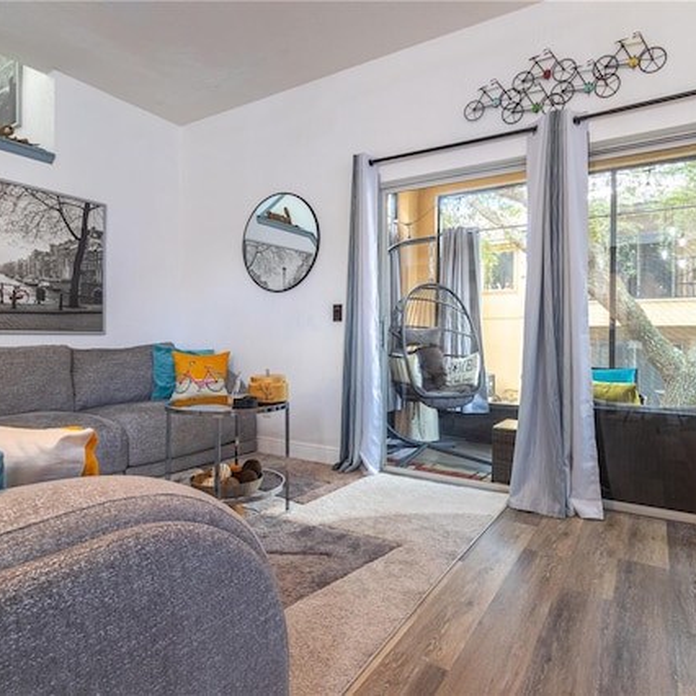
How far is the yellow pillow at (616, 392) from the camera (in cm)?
262.5
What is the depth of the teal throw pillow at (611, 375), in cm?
264.5
